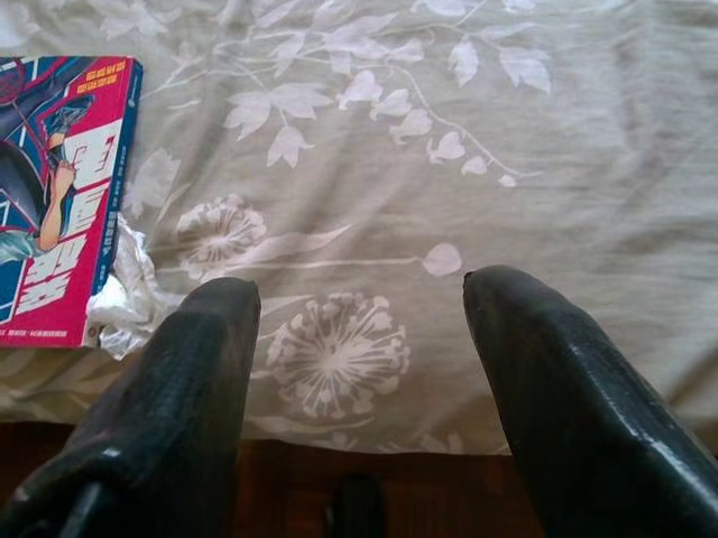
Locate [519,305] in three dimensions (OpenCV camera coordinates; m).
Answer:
(0.028, 0.007, 0.077)

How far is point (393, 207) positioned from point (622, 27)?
7.66 inches

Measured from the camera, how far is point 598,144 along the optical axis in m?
0.270

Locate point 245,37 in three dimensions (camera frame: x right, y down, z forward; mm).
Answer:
(-84, -172, 333)

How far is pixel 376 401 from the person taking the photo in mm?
278

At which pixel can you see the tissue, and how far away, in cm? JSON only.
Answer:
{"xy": [122, 296], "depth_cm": 27.6}

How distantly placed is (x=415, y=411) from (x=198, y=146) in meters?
0.229

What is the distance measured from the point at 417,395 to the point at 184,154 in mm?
225

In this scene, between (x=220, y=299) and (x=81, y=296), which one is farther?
(x=81, y=296)

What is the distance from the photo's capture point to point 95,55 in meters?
0.340

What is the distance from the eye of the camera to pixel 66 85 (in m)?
0.327

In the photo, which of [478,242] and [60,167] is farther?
[60,167]

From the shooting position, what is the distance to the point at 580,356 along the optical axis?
0.063m

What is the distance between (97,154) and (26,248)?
77 mm

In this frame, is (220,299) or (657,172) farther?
(657,172)

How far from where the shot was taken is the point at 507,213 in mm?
266

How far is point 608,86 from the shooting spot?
0.281 meters

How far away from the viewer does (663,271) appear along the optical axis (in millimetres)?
247
